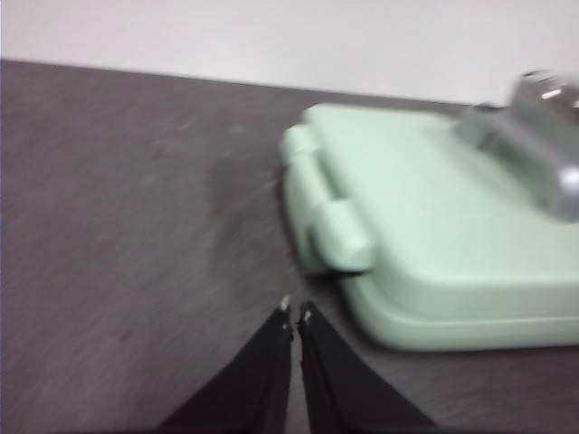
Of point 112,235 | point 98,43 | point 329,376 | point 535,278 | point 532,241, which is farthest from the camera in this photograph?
point 98,43

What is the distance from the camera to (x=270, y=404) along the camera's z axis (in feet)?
0.274

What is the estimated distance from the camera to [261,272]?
0.324 m

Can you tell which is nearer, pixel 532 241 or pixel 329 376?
pixel 329 376

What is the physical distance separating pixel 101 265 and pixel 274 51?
49.9cm

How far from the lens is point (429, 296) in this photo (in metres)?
0.225

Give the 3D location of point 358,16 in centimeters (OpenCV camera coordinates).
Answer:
(10.1, -32.7, 67.1)

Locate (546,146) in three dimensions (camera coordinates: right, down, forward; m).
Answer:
(0.181, -0.051, 0.299)

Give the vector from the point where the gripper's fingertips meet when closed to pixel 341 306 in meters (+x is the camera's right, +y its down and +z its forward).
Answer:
(0.033, 0.037, 0.182)

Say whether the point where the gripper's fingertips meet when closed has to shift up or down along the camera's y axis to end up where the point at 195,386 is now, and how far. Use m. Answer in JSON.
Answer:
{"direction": "down", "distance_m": 0.068}

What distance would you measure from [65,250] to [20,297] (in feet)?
0.166

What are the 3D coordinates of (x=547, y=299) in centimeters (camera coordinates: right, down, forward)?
(14.8, 4.8, 24.3)

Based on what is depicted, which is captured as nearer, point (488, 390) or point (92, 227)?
point (488, 390)

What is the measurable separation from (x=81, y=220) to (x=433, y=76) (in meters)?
0.651

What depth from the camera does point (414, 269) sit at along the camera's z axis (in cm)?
22.4

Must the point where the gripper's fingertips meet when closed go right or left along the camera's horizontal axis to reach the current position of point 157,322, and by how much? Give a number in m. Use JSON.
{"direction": "left", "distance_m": 0.092}

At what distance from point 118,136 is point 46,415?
328 mm

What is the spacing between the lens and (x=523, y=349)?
0.302 meters

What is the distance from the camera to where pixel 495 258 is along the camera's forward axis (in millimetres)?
240

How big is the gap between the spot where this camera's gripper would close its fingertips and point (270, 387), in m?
0.041

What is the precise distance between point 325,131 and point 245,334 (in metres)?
0.184

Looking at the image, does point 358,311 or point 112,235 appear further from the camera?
point 112,235

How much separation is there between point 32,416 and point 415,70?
0.736 metres

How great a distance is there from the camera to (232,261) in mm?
328

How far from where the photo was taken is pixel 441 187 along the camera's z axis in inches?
11.79

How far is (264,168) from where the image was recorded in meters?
0.461

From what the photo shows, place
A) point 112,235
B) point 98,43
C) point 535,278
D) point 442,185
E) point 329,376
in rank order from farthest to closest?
point 98,43, point 112,235, point 442,185, point 535,278, point 329,376
